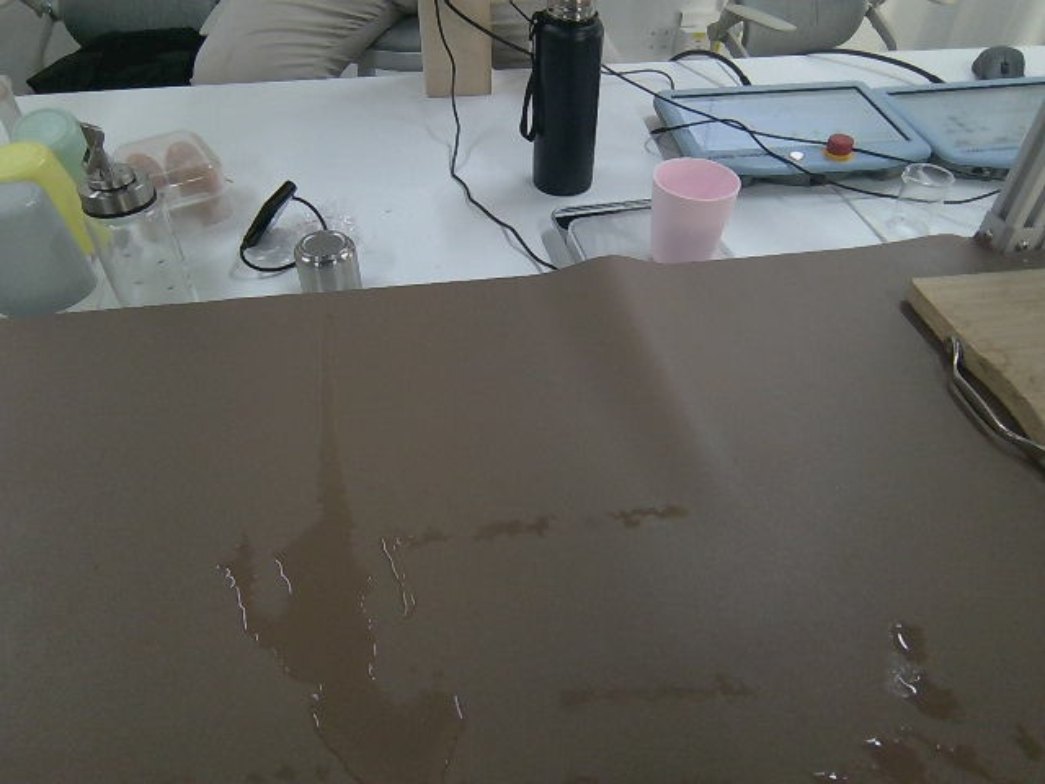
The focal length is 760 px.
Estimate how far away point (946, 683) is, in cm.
35.4
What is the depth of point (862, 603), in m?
0.385
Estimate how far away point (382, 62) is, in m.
1.349
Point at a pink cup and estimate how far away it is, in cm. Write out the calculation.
Pixel: (693, 211)
Endpoints: (652, 209), (732, 209)
Size in pixels = 732 − 652 = 80 px
Actual size ≈ 6.8 cm
Depth = focal length × actual size / size in pixels = 760 × 6.8 / 80 = 64.6 cm
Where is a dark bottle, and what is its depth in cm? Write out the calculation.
Pixel: (567, 98)
Endpoints: (525, 94), (599, 100)
Size in pixels = √((599 − 525)² + (100 − 94)²) = 74 px
Actual size ≈ 8.0 cm
Depth = focal length × actual size / size in pixels = 760 × 8.0 / 74 = 82.2 cm
